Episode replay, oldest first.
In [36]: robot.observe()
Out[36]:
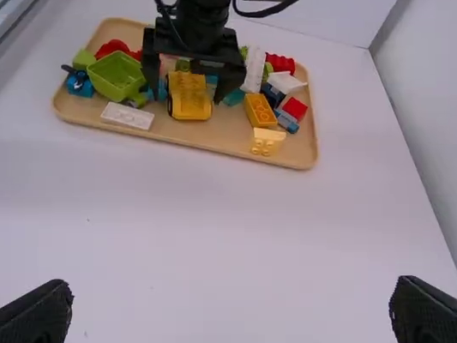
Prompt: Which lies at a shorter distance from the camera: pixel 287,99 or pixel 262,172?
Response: pixel 262,172

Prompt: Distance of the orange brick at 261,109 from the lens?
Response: 0.517 m

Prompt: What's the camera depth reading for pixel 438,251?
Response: 0.454 m

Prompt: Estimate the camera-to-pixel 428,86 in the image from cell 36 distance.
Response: 0.598 m

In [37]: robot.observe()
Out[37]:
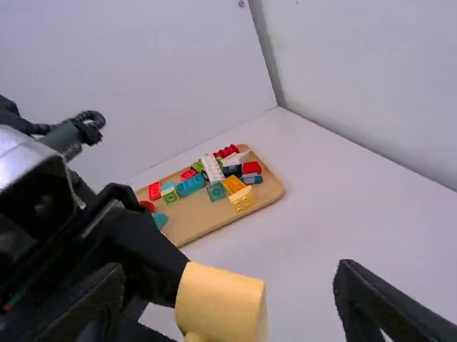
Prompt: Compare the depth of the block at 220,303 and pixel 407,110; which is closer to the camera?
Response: the block at 220,303

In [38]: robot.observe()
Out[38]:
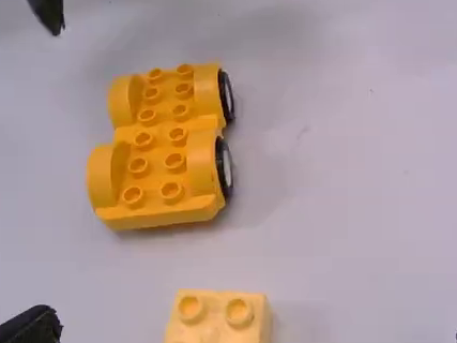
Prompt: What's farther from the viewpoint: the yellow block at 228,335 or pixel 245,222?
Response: pixel 245,222

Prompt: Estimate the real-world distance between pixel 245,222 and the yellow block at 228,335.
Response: 0.060 m

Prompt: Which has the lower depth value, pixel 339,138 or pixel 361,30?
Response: pixel 339,138

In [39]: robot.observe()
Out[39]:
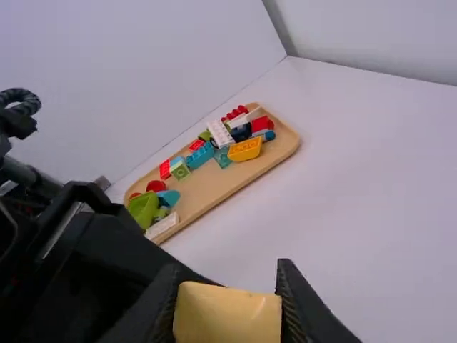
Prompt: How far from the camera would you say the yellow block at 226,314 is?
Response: 0.081 m

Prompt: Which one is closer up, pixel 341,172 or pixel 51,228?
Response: pixel 51,228

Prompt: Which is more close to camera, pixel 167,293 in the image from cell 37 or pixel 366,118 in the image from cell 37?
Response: pixel 167,293 in the image from cell 37

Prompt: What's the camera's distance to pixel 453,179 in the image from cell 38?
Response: 0.179 m

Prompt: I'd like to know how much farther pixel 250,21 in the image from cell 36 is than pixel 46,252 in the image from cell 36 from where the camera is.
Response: 0.398 m

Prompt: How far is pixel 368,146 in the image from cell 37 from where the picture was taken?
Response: 0.590 m

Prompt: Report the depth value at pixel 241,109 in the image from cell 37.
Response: 0.861 m

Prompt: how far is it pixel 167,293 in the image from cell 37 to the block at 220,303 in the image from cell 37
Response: 0.034 m

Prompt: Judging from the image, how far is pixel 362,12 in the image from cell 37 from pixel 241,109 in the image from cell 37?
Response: 0.453 m

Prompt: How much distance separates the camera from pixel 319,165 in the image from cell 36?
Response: 0.505 m

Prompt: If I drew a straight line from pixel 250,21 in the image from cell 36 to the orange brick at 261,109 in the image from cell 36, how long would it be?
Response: 0.323 m

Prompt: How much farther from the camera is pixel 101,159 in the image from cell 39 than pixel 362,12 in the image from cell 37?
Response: 0.326 m

